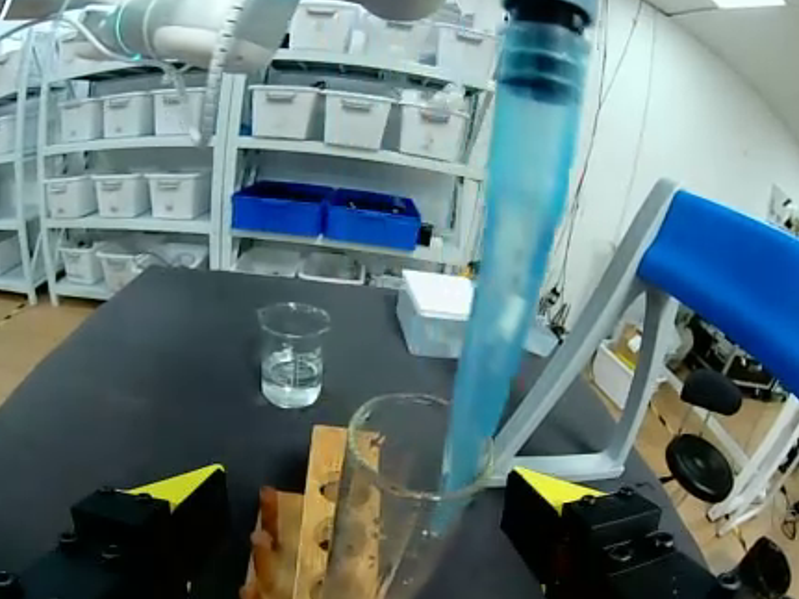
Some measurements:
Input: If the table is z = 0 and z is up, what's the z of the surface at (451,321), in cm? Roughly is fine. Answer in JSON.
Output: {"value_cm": 5}
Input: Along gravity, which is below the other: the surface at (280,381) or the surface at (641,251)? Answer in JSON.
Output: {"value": "surface at (280,381)"}
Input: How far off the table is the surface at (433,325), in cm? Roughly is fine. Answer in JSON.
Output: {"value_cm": 4}
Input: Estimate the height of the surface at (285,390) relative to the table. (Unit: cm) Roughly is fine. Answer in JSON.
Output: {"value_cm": 2}
